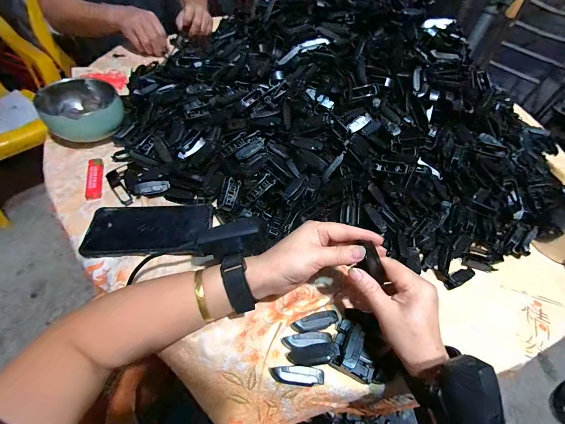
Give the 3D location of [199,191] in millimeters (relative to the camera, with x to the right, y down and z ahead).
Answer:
(-127, -31, 414)

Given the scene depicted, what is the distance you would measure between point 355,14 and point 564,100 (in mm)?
1999

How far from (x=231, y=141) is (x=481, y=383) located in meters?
0.396

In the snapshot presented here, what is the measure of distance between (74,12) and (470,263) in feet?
4.277

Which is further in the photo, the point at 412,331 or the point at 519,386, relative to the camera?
the point at 519,386

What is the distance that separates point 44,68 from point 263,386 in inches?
57.35

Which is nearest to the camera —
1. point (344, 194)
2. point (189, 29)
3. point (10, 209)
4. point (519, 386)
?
point (344, 194)

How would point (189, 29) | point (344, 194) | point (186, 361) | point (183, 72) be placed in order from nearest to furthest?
point (186, 361)
point (344, 194)
point (183, 72)
point (189, 29)

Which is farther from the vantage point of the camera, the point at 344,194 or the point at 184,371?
the point at 344,194

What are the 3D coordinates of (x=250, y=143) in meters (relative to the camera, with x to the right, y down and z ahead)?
(-0.050, -0.106, 0.420)

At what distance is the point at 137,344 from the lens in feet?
0.852

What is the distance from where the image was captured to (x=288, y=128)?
421 mm

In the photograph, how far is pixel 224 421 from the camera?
306 millimetres

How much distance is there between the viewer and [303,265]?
0.267 meters

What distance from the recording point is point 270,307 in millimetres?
340

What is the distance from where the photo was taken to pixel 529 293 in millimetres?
399

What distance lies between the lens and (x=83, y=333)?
0.844 ft

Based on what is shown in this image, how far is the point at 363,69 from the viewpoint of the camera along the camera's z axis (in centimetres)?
44.0

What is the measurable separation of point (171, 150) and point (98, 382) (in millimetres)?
316

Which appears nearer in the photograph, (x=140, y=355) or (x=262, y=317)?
(x=140, y=355)

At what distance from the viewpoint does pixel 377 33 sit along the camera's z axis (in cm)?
44.6

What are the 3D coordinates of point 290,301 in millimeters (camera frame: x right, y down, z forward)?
(10, 113, 344)

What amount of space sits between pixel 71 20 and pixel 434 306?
4.240ft
